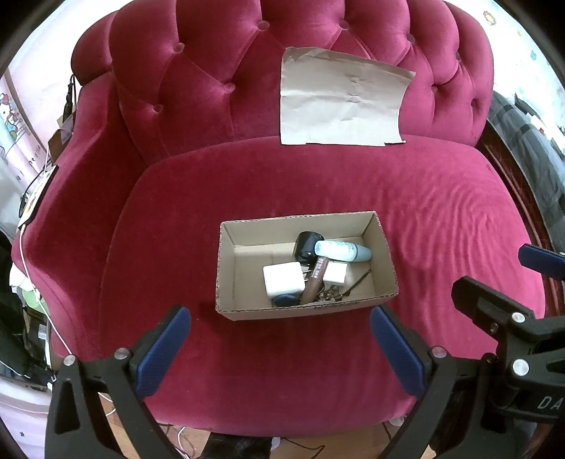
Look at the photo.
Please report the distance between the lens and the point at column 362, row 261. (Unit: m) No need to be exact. 0.31 meters
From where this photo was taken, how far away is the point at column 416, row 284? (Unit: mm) 292 millimeters
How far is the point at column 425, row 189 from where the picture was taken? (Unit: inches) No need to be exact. 15 inches
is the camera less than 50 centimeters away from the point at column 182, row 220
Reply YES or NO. YES
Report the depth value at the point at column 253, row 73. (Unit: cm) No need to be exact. 36 centimeters
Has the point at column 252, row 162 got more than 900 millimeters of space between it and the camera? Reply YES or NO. NO
